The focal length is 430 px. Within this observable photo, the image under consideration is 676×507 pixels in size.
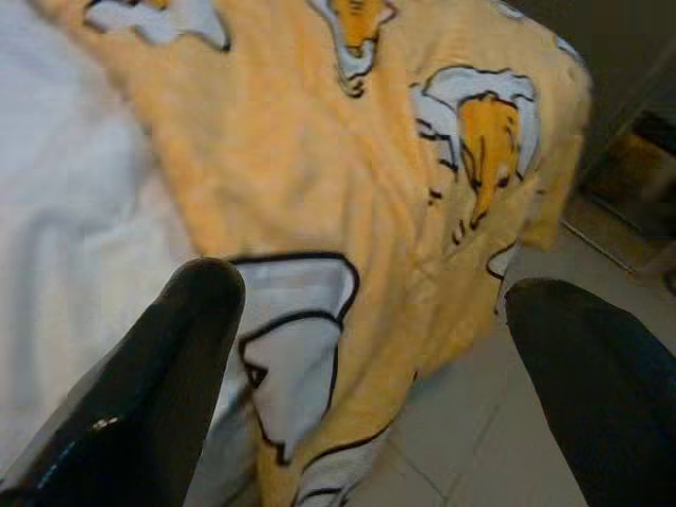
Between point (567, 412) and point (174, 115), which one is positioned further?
point (174, 115)

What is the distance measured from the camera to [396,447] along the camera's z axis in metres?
0.824

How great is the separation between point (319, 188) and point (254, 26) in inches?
8.01

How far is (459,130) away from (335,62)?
0.511 ft

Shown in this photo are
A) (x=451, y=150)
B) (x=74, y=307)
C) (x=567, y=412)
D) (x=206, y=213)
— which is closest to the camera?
(x=567, y=412)

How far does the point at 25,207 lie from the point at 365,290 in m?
0.217

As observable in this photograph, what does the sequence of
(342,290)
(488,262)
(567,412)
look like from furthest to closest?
1. (488,262)
2. (342,290)
3. (567,412)

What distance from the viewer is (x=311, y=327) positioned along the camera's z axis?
28.3 cm

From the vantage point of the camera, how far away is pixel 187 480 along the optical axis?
0.076m

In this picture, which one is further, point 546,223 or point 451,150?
point 546,223

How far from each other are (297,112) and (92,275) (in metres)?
0.193

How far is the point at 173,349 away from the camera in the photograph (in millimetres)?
66

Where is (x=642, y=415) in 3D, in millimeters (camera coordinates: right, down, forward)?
(43, 23, 61)

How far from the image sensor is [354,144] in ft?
1.146

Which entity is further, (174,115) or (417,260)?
(417,260)

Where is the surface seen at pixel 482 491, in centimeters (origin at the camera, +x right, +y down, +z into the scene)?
(26.9, 46.0, 82.4)

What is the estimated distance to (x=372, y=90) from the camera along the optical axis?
1.360ft

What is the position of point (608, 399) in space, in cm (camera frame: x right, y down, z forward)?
(4.2, 2.3, 6.8)

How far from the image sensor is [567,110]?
709 millimetres

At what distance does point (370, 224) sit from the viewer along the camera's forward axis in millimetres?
328

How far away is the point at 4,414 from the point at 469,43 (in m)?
0.628

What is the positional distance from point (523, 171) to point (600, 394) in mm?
582

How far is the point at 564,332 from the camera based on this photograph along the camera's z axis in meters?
0.080
